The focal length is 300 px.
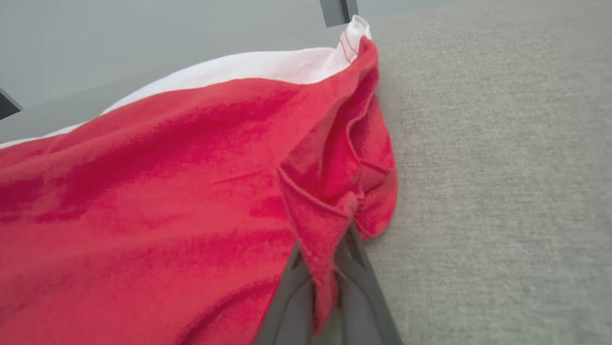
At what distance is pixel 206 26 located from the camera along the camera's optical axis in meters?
0.66

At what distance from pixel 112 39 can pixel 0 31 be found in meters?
0.32

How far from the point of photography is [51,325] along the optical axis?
10.9 cm

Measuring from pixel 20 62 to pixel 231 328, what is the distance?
1.10 metres

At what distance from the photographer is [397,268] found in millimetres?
91

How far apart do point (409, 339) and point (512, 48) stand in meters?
0.16

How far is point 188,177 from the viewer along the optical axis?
0.476ft

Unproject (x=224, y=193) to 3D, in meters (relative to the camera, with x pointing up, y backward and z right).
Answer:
(-0.009, -0.132, -0.035)

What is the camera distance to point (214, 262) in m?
0.11

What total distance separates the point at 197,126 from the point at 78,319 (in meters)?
0.10

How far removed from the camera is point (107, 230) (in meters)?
0.13

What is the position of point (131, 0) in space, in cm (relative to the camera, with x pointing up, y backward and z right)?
(35.1, -64.9, -35.6)

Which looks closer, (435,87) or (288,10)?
(435,87)

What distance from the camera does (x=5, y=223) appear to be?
15.4 cm

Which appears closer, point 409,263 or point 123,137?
point 409,263

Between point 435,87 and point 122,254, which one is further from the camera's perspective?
point 435,87

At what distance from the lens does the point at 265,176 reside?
5.18 inches
